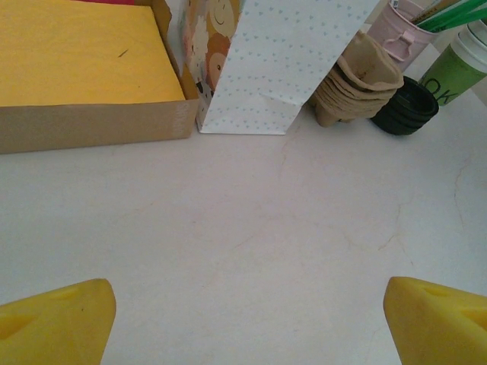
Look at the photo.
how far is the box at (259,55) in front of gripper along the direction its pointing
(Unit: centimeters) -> 22.6
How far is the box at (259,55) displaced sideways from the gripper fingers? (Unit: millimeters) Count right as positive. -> 11
